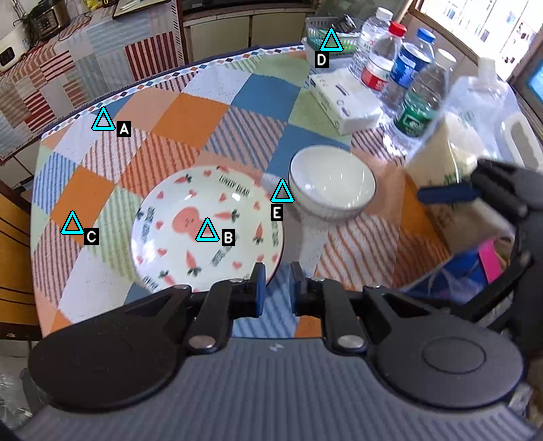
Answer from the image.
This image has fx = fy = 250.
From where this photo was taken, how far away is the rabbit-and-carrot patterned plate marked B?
Around 33.5 cm
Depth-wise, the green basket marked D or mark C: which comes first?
Mark C
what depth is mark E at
Around 39.9 cm
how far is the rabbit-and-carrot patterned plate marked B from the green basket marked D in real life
Around 45.5 cm
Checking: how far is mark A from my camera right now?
Around 44.7 cm
